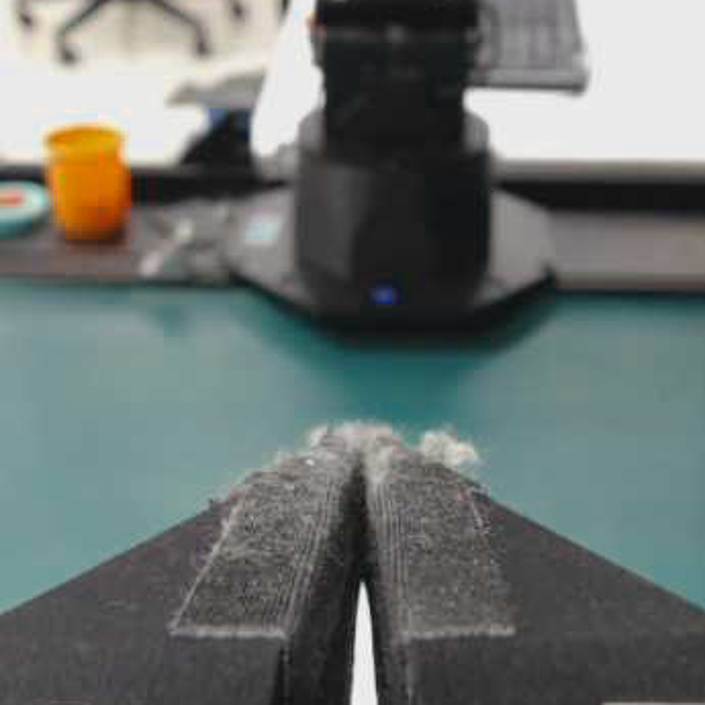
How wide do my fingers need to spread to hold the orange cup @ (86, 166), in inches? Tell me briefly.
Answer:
The orange cup @ (86, 166) measures 2.1in across.
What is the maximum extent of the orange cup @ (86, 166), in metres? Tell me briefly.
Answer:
Taking its longest dimension, the orange cup @ (86, 166) measures about 0.084m.
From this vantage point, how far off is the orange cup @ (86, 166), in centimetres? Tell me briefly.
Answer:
Along the camera's viewing axis, the orange cup @ (86, 166) is 87.4cm out.
